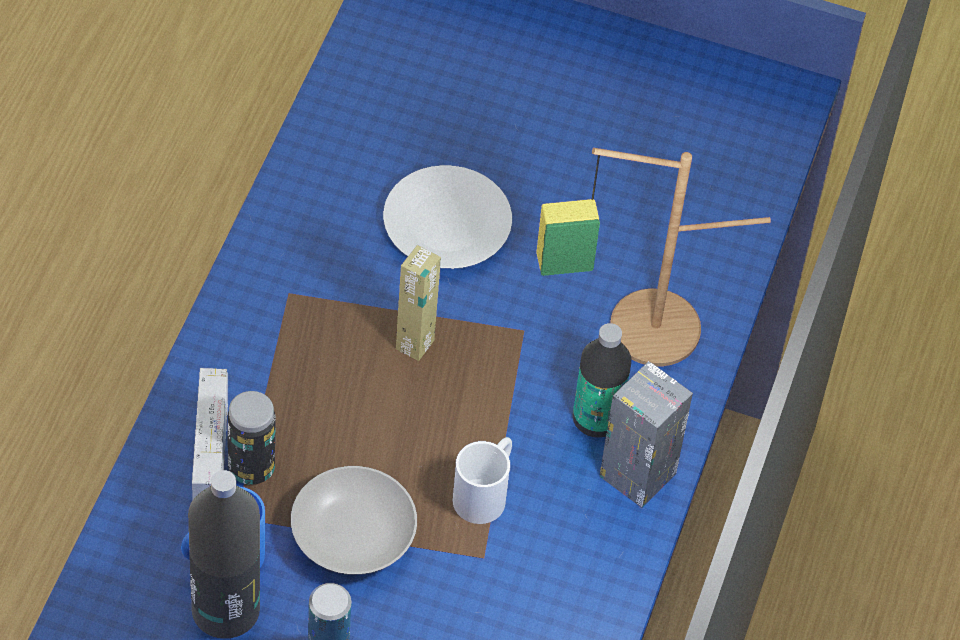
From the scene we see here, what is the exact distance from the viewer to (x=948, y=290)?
5475 millimetres

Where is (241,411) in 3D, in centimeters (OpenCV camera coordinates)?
(-30.8, 11.8, 397.9)

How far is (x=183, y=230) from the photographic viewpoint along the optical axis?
545.3 cm

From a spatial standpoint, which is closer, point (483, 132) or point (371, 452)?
point (371, 452)

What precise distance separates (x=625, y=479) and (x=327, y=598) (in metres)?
0.473

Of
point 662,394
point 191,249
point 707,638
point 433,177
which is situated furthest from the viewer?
point 191,249

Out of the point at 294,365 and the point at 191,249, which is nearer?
the point at 294,365

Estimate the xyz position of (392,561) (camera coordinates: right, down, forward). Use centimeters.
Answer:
(-11.3, 31.3, 398.9)

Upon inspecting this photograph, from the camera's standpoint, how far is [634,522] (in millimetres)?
4084

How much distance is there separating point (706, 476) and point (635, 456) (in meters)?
1.215

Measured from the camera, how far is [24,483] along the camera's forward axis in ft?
16.842

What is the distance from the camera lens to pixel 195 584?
12.702 feet

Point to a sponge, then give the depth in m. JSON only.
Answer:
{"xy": [567, 237], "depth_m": 3.988}

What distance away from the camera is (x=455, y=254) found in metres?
4.310

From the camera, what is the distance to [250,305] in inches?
167.32

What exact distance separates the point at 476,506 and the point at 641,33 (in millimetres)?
896

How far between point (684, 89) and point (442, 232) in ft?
1.481

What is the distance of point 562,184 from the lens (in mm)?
4403
